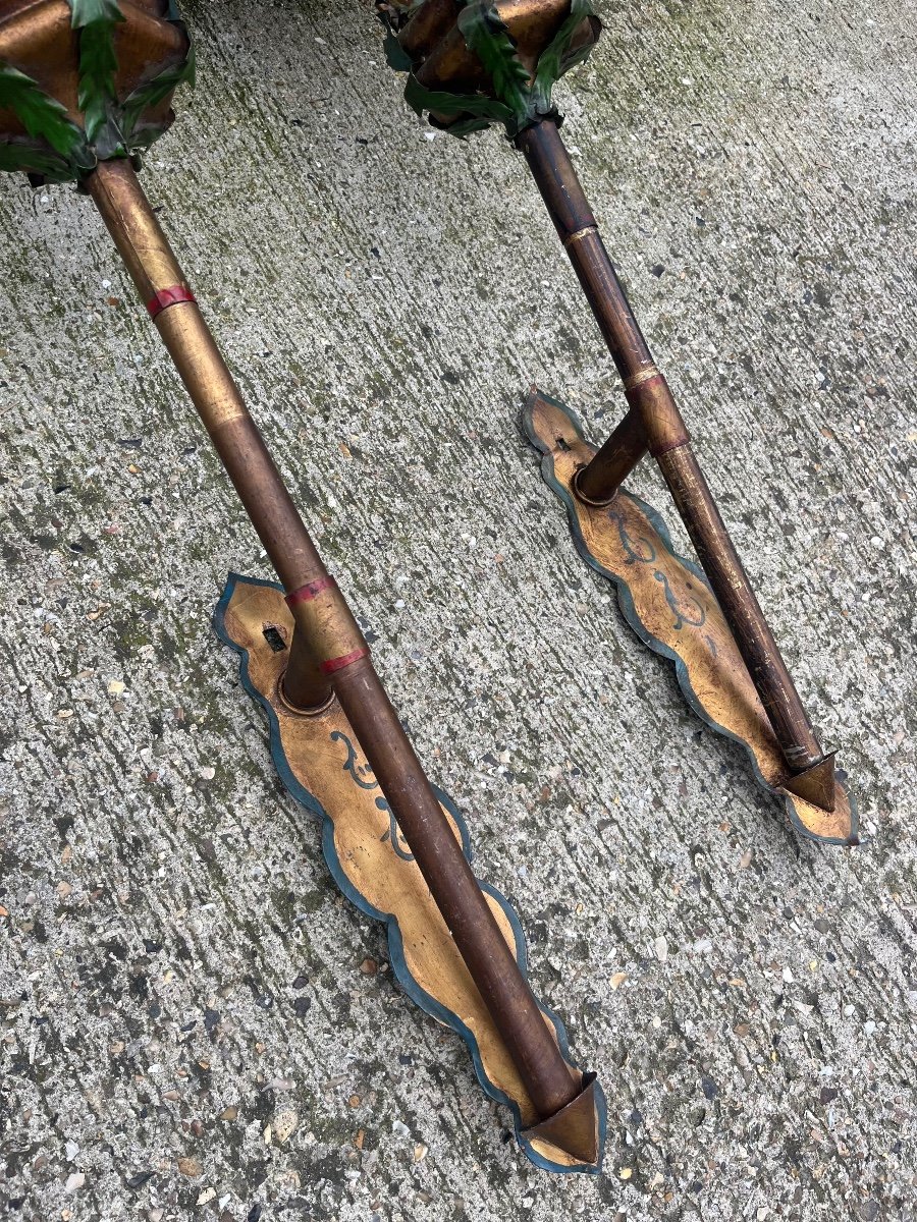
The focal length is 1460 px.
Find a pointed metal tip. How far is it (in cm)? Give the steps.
Pixel: (574, 1125)
Endpoints: (562, 1150), (594, 1074)
Apparent size = √((594 - 562)² + (1150 - 1074)²) = 82 px
Real size ≈ 3.9 cm
Depth = focal length · real size / apparent size = 1460 · 3.9 / 82 = 69.4 cm
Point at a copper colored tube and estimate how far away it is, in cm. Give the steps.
Pixel: (336, 637)
Endpoints: (102, 169), (556, 1107)
Apparent size = √((556 - 102)² + (1107 - 169)²) = 1042 px
Real size ≈ 49.9 cm
Depth = focal length · real size / apparent size = 1460 · 49.9 / 1042 = 69.9 cm
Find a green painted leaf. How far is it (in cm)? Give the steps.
Pixel: (97, 75)
Endpoints: (94, 143), (99, 20)
Apparent size = √((99 - 94)² + (143 - 20)²) = 123 px
Real size ≈ 5.9 cm
Depth = focal length · real size / apparent size = 1460 · 5.9 / 123 = 70.0 cm
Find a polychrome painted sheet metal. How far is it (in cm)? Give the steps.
Pixel: (380, 859)
Endpoints: (228, 580), (567, 1172)
Apparent size = √((567 - 228)² + (1172 - 580)²) = 682 px
Real size ≈ 36.8 cm
Depth = focal length · real size / apparent size = 1460 · 36.8 / 682 = 78.8 cm
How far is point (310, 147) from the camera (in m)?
0.993
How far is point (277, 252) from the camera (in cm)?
95.5
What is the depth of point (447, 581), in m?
0.894
